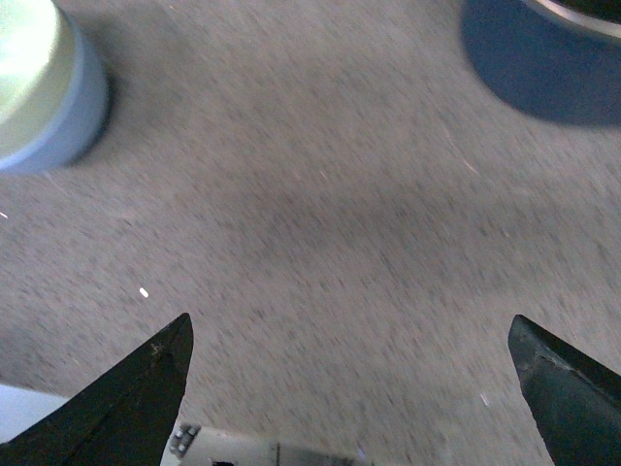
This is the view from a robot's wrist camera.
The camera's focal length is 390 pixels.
Which is closer to the camera if you compare the point at x=559, y=295 and the point at x=48, y=437?

the point at x=48, y=437

i need the depth for the point at x=201, y=340

0.26 metres

Need depth of the point at x=370, y=51 from the camera.

0.28 metres

In this picture, how far from the camera is the point at x=521, y=124?

0.24 metres

At what distance from the camera does the point at x=223, y=16 appear?

0.31 metres

depth of the point at x=49, y=388

0.28 metres

